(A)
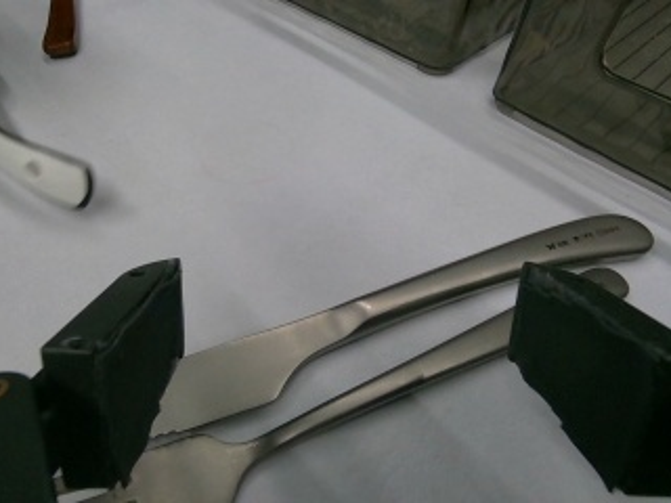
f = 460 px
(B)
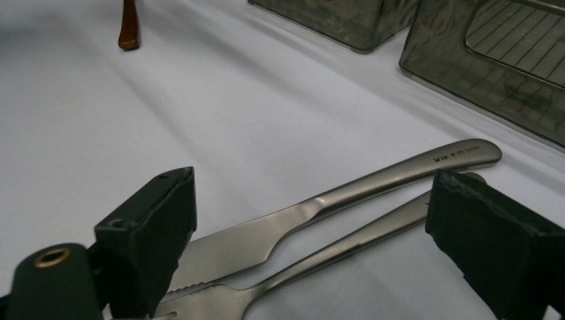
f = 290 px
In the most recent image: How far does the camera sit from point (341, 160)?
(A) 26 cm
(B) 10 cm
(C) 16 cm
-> C
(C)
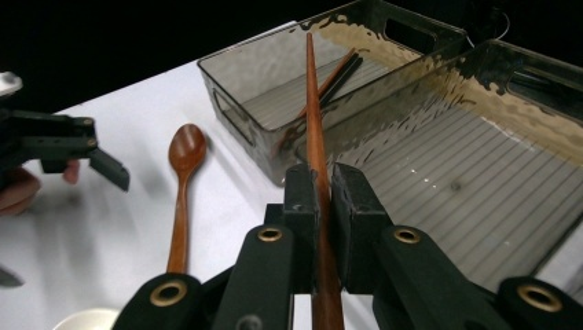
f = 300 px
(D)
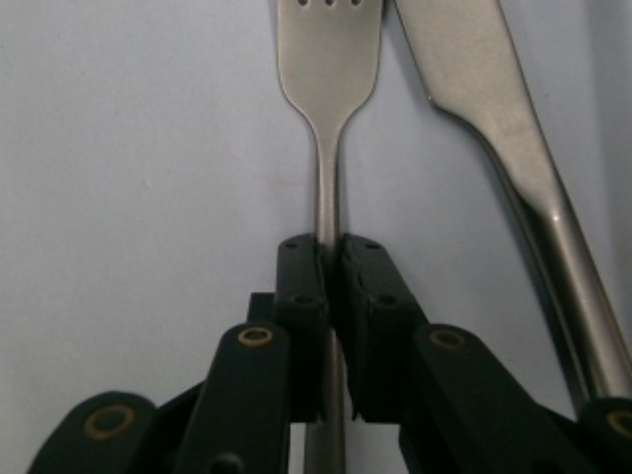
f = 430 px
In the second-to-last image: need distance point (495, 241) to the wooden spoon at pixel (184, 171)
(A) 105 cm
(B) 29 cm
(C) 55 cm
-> B
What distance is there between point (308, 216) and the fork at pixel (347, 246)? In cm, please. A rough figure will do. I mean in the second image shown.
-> 2 cm
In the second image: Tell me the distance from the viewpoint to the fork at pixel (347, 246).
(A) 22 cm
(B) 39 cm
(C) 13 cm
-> C
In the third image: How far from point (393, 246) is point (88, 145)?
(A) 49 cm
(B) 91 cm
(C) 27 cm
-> C
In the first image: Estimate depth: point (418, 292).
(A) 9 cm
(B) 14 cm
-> B
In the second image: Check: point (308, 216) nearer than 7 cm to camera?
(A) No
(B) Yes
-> A
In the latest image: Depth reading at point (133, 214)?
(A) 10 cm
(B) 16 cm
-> A
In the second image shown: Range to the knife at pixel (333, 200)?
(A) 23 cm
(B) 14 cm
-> B
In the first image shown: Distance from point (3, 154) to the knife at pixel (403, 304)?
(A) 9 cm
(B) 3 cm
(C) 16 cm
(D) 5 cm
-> C
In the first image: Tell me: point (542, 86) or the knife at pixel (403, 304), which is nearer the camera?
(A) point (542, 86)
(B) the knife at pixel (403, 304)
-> B
